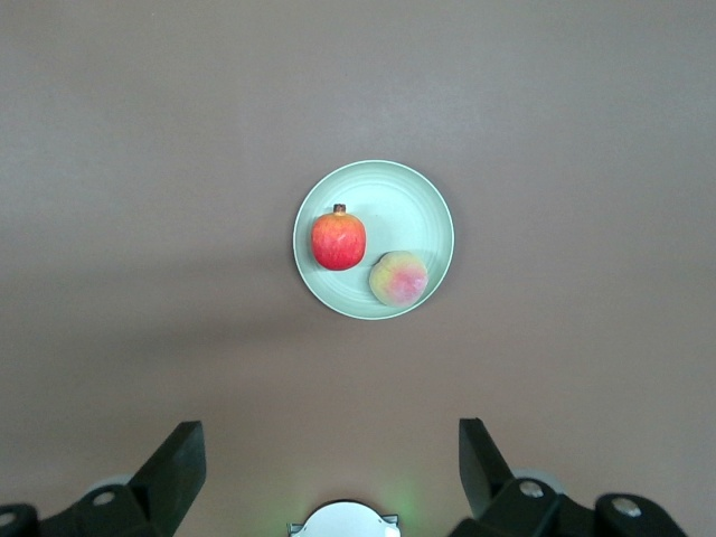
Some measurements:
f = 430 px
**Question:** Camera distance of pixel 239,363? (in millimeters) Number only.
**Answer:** 656

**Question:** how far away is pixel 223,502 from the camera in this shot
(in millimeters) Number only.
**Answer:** 706

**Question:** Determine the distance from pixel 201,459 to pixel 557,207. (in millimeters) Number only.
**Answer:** 609

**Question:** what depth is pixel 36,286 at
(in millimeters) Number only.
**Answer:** 617

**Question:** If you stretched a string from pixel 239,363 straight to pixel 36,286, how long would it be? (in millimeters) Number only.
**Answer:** 309

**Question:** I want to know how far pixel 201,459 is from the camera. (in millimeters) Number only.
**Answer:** 146

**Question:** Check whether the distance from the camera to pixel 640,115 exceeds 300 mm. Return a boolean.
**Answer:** true

